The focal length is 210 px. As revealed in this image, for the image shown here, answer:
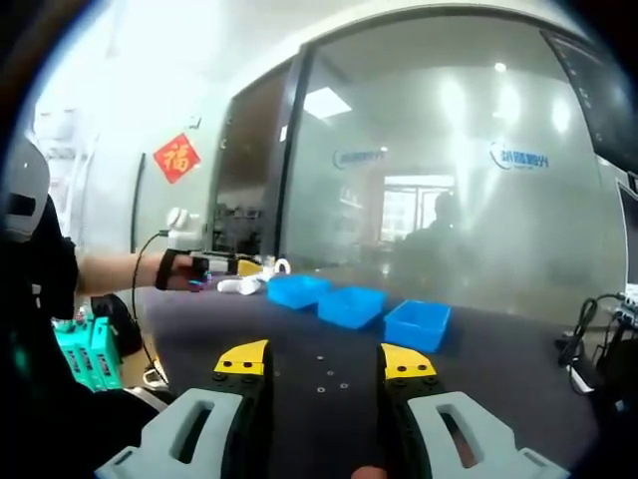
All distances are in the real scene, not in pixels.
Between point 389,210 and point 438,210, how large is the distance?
0.181 metres

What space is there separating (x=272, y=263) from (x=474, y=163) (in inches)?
33.66

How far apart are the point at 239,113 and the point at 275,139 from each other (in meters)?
0.870

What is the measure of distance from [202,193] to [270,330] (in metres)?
1.609

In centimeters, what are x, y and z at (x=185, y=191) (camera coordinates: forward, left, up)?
(140.8, 117.9, 45.8)

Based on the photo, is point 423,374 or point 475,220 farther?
point 475,220

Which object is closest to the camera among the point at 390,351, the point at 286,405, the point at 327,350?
the point at 390,351

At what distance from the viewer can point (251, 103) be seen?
54.04 inches

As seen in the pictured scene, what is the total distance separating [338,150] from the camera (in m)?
0.868

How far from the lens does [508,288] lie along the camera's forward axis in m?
0.491

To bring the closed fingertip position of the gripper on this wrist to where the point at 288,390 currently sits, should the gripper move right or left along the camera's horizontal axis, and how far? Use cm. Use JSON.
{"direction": "left", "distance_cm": 6.3}

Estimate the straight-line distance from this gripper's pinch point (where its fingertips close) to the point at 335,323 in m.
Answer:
0.351

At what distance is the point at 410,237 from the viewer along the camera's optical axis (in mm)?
701

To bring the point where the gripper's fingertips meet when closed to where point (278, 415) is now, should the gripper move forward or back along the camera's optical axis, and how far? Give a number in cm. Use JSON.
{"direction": "forward", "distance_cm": 4.7}

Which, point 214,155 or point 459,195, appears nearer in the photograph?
point 459,195

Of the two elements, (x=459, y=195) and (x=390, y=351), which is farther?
(x=459, y=195)

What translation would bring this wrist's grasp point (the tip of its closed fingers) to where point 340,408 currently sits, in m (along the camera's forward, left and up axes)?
(0.069, -0.002, -0.136)

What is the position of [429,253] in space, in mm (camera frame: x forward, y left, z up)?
(661, -337, -24)

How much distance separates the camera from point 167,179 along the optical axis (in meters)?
1.266

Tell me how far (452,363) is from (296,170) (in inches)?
39.99

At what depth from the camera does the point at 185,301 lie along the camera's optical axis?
17.46 inches

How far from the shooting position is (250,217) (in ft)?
4.521

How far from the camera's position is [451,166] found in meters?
0.601

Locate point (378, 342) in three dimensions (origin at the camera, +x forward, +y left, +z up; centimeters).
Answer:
(37.4, -9.5, -18.6)

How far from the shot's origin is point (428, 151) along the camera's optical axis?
64.4 cm

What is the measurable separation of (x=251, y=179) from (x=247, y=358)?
1.452 meters

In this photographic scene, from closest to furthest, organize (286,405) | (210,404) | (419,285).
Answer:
1. (210,404)
2. (286,405)
3. (419,285)
